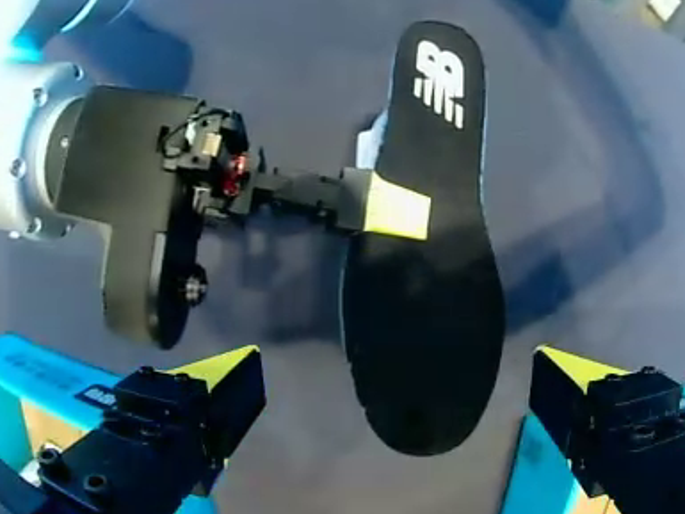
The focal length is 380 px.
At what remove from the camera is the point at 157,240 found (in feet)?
0.45

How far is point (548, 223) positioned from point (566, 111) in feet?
0.52

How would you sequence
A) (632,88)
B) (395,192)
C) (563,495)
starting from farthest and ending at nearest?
(632,88) → (563,495) → (395,192)

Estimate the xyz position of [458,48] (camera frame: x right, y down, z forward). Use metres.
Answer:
(0.070, -0.130, 0.202)

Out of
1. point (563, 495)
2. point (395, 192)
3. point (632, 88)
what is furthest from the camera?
point (632, 88)

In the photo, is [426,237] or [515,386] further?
[515,386]

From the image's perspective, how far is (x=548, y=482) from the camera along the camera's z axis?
329mm

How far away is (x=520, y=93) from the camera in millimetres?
410

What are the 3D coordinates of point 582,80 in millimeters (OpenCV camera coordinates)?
(334, -244, 408)

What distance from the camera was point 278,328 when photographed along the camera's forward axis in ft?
1.38

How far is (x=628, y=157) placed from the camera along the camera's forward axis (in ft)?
1.35

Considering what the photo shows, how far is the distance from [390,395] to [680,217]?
564 millimetres

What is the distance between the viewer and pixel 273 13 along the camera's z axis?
16.15 inches

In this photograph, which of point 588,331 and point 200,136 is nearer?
point 200,136

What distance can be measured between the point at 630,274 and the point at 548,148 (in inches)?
8.70

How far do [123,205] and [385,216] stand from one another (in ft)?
0.38

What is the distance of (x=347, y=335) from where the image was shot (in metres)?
0.18

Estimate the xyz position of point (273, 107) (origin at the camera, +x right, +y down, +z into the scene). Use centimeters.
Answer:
(-8.6, -17.2, 41.4)

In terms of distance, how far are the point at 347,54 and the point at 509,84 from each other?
0.21 m

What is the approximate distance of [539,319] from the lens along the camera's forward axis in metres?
0.42

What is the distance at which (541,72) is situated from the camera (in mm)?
408

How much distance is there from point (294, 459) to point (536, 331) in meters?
0.34
